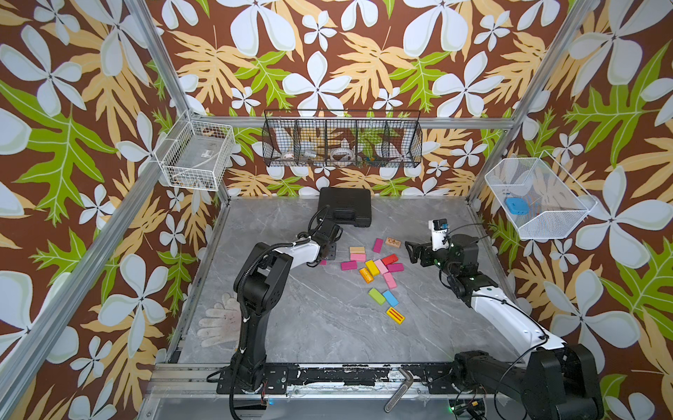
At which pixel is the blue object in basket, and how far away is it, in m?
(517, 206), 0.836 m
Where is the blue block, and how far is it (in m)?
(392, 299), 0.914 m
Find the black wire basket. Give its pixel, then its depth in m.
(297, 138), 0.988 m
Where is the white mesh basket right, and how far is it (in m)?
(541, 202), 0.829 m
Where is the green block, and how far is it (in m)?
(374, 293), 0.920 m
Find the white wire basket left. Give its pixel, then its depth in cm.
(194, 154), 85.7 cm
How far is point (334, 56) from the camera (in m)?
0.791
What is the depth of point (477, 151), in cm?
106.6
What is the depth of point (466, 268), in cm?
64.9
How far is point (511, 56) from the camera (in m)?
0.797
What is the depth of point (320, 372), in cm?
77.5
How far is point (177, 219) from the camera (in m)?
0.892
